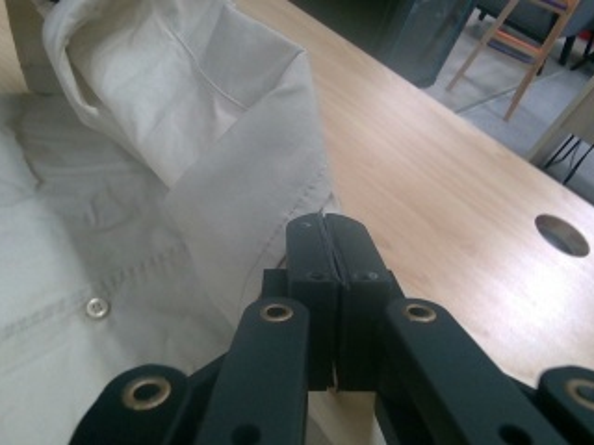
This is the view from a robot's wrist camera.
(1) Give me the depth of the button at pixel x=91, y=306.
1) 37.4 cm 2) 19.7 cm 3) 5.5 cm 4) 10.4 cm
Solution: 2) 19.7 cm
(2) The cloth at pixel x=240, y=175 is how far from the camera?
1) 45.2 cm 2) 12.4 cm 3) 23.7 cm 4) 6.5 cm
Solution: 2) 12.4 cm
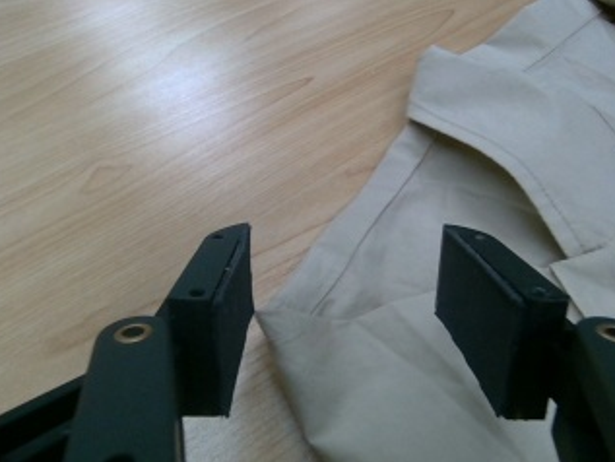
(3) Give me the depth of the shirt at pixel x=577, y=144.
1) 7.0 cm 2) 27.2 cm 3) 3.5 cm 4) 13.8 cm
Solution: 4) 13.8 cm
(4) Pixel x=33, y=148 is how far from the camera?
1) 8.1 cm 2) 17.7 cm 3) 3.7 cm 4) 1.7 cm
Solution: 2) 17.7 cm
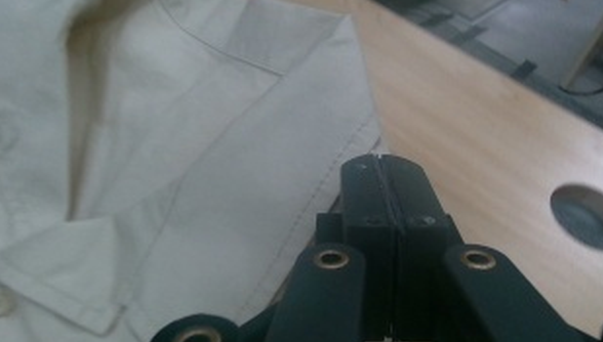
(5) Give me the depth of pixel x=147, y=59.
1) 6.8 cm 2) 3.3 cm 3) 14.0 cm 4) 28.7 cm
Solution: 4) 28.7 cm
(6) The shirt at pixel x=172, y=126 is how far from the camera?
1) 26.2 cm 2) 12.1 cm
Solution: 1) 26.2 cm
